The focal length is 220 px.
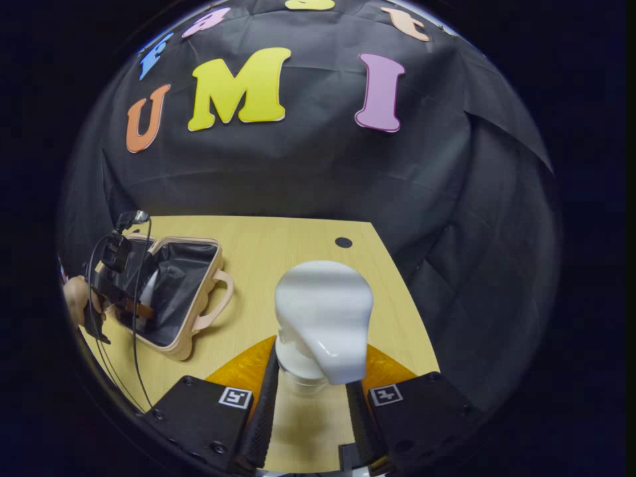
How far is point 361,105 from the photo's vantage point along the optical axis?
56.6cm

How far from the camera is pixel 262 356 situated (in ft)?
0.348

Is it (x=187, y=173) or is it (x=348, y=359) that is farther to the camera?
(x=187, y=173)

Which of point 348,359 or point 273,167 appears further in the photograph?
point 273,167

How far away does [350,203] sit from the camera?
80.5cm

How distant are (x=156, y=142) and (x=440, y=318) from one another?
5.224 feet

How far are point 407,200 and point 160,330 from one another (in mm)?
943

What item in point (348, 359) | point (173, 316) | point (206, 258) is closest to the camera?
point (348, 359)

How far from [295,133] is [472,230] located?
834 millimetres

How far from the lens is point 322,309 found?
0.268ft

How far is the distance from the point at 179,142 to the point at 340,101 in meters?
0.560

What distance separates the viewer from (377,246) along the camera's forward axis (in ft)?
2.372

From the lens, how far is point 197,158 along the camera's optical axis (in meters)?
0.626

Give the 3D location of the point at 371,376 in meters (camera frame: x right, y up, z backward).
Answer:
(0.026, -0.071, -0.079)

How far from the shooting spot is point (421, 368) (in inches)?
13.74

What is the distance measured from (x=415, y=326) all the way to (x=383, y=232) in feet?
1.753

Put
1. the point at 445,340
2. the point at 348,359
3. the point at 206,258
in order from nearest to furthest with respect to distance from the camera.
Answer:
the point at 348,359
the point at 206,258
the point at 445,340

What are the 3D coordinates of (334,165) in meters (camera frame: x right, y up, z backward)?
(0.058, 0.281, -0.704)

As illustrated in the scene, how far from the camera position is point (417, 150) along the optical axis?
69.0 centimetres

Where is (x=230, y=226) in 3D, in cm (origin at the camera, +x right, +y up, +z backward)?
(-30.3, 5.2, -71.9)

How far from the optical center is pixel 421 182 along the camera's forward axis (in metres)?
0.775

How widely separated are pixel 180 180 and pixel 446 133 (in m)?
1.032

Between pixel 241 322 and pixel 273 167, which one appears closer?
pixel 241 322
